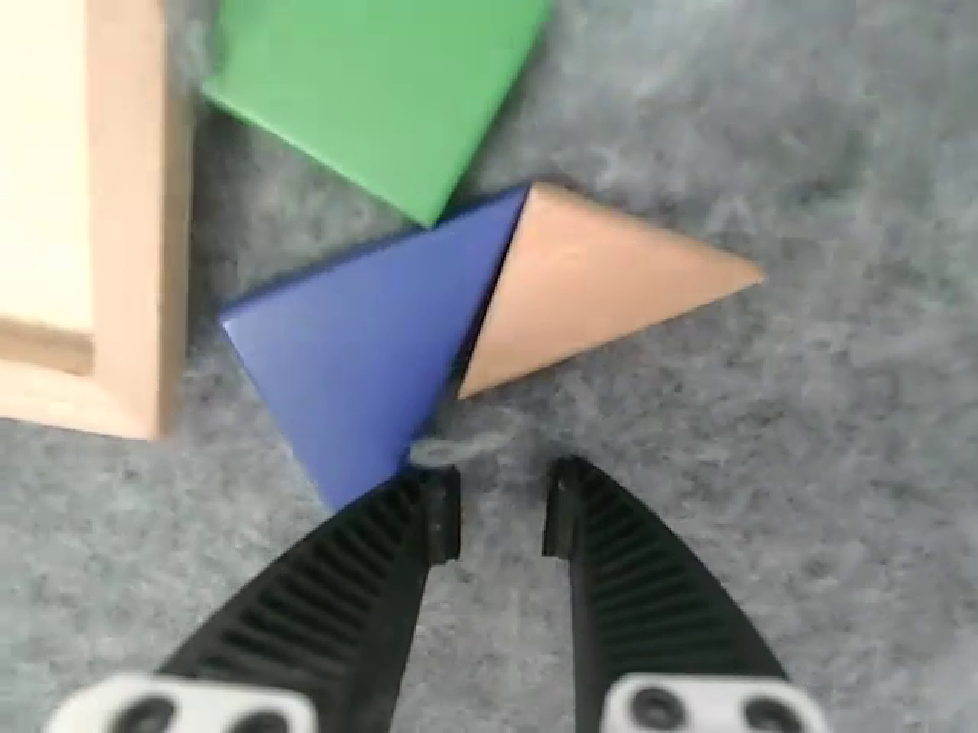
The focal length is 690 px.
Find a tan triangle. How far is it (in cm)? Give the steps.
Position in the image: (596, 283)
Endpoints: (552, 184), (613, 340)
Span in the image = √((613 - 552)² + (340 - 184)²) = 168 px
Actual span ≈ 2.6 cm
Distance = focal length · actual span / span in the image = 690 · 2.6 / 168 = 10.7 cm
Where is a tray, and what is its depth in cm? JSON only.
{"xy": [92, 199], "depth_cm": 9.9}
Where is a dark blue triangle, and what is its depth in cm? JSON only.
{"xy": [382, 344], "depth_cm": 11.2}
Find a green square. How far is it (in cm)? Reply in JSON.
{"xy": [382, 84], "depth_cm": 9.5}
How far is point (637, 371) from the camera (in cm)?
12.3
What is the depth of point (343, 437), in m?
0.12
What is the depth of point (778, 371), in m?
0.12
